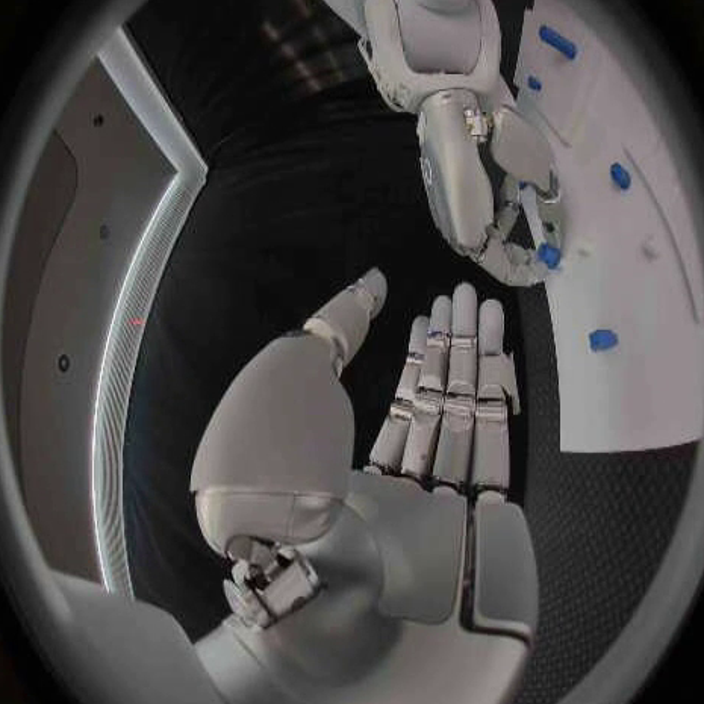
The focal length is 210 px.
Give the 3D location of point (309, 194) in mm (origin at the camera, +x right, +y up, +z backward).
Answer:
(-190, 558, -807)

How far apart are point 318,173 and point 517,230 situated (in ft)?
2.998

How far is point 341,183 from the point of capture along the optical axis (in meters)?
0.774

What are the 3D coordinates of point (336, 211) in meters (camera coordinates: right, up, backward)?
(-0.059, 0.430, -0.720)

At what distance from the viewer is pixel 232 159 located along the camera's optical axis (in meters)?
1.151

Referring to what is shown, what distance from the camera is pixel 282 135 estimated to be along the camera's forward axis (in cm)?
112.3

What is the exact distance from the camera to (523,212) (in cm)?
21.5

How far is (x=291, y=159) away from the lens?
38.12 inches

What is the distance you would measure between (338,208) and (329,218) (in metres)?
0.052

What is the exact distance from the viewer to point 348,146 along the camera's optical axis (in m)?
0.864

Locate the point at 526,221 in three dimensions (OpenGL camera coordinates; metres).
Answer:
(0.250, 0.153, -0.211)

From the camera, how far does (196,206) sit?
108.3 centimetres

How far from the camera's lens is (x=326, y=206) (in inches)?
29.48

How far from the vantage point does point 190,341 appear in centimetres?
67.2
